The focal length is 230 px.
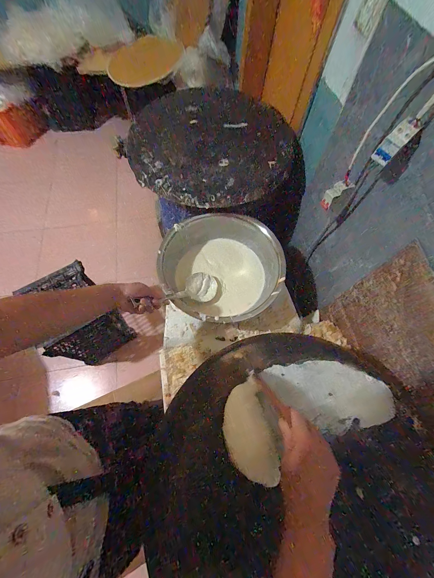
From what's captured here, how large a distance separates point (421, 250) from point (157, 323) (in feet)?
3.655

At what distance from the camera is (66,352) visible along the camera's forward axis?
94.5 centimetres

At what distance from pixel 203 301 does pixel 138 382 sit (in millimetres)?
669

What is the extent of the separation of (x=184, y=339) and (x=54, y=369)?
30.56 inches

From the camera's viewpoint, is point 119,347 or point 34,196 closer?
point 34,196

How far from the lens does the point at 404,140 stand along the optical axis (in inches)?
17.67

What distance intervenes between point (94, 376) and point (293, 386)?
104.9 cm

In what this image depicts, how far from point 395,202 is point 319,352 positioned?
455 mm

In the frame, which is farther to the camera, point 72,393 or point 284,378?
point 72,393

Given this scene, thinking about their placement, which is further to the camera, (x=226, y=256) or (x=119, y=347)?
(x=119, y=347)

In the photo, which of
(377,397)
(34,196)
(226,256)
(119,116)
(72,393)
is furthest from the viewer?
(72,393)

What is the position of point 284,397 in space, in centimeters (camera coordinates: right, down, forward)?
(12.9, 20.6, 44.1)

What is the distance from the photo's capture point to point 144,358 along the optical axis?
1.195 metres

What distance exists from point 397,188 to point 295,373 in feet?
1.746

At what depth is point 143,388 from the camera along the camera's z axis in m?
1.144

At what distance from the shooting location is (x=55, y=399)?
106.6 cm

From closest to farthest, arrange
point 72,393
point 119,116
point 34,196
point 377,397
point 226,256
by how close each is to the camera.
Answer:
point 119,116
point 377,397
point 34,196
point 226,256
point 72,393

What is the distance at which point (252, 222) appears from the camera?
82.5 centimetres

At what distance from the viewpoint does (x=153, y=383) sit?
3.793ft

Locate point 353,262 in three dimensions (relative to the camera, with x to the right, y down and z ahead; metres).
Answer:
(0.444, -0.087, 0.755)

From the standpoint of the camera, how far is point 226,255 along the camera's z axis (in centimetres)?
85.6

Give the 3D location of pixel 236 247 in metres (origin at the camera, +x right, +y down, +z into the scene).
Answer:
(0.070, -0.152, 0.854)

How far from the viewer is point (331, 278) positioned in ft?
2.692
